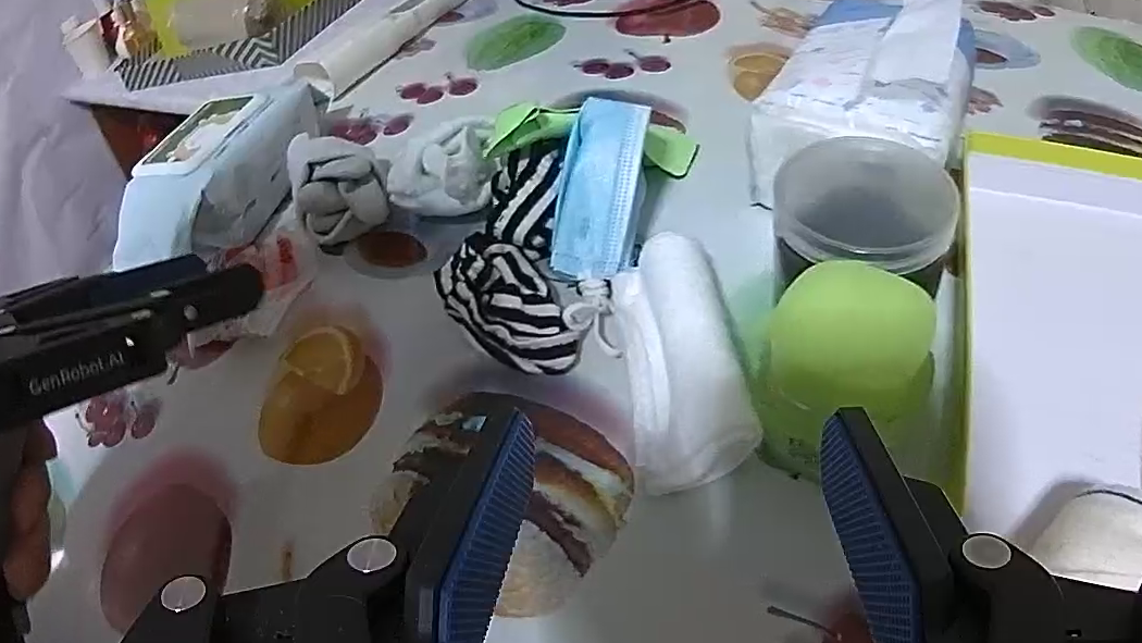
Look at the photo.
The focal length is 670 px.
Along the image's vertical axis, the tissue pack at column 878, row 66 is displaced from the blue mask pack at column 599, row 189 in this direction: up.
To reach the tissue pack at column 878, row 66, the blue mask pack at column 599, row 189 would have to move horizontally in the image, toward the right.
